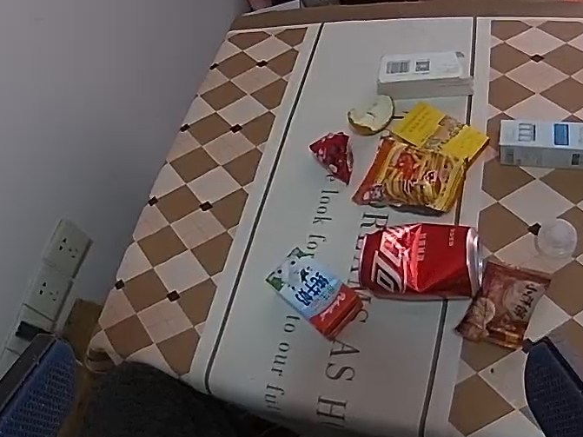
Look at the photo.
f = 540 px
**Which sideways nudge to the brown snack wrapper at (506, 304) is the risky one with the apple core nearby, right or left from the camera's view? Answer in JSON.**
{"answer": "left"}

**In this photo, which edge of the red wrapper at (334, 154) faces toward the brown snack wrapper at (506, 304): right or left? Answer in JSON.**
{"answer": "right"}

